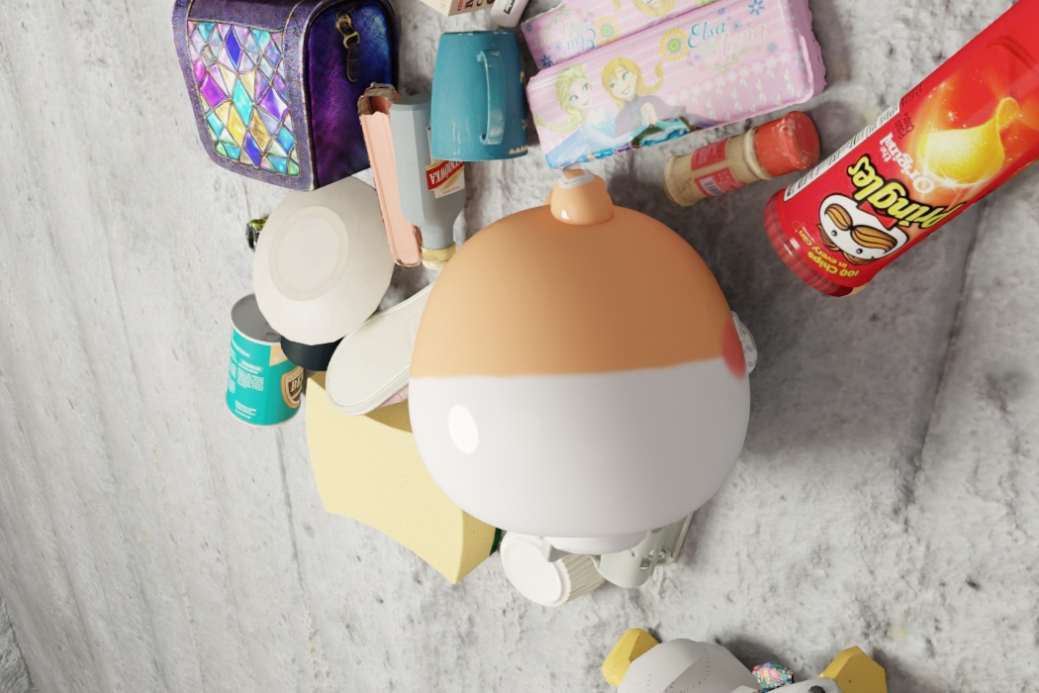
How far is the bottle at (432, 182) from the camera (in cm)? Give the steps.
Opposite edges: (420, 95), (441, 269)
Real span ~ 16.5 cm
Span in pixels = sqrt((441 - 420)**2 + (269 - 95)**2) = 175 px
Focal length ~ 910 px
Distance from the camera = focal length * real span / span in pixels = 910 * 16.5 / 175 = 85.8 cm
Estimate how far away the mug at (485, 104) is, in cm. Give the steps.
Opposite edges: (478, 31), (478, 161)
Real span ~ 11.0 cm
Span in pixels = 161 - 31 = 130 px
Distance from the camera = focal length * real span / span in pixels = 910 * 11.0 / 130 = 77.0 cm
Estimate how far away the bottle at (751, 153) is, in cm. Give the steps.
Opposite edges: (663, 183), (819, 135)
Real span ~ 11.8 cm
Span in pixels = sqrt((819 - 663)**2 + (183 - 135)**2) = 163 px
Distance from the camera = focal length * real span / span in pixels = 910 * 11.8 / 163 = 65.9 cm
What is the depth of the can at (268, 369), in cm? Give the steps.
Opposite edges: (253, 294), (245, 423)
Real span ~ 16.4 cm
Span in pixels = sqrt((253 - 245)**2 + (423 - 294)**2) = 129 px
Distance from the camera = focal length * real span / span in pixels = 910 * 16.4 / 129 = 115.7 cm
